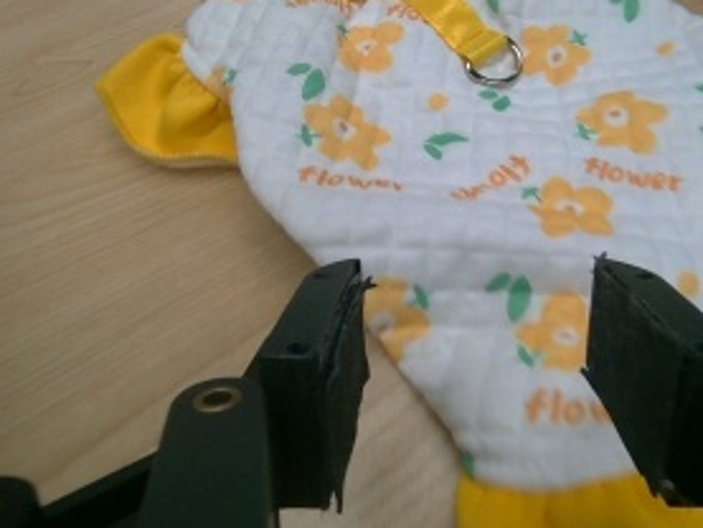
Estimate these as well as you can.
**I'd like the distance from the camera to pixel (435, 394). No need to be exact. Tell me briefly.**
Close to 15 centimetres.

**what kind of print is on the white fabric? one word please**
floral

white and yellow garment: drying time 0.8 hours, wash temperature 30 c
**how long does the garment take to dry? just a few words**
0.8 hours

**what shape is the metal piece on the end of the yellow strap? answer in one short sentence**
it's a rounded ring, like a letter d.

**Camera distance of pixel (346, 135)? No need to be exact. Tell me briefly.**
About 18 centimetres from the camera.

**Say the depth of pixel (181, 275). No need to be exact. Tell me briefly.**
18 centimetres.

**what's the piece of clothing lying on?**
a light wood-look surface

**what depth is the dress at pixel (595, 158) at
No need to be exact. Tell me briefly.**
Looks like 17 centimetres.

